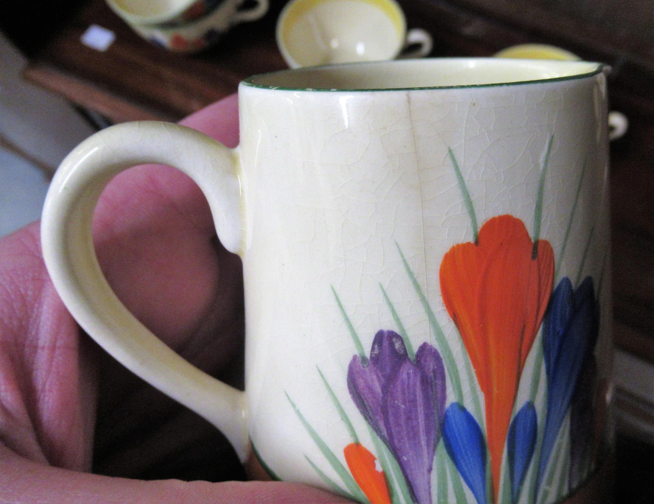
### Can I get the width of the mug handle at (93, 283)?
3.6 cm, roughly.

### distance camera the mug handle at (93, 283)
14.7 cm.

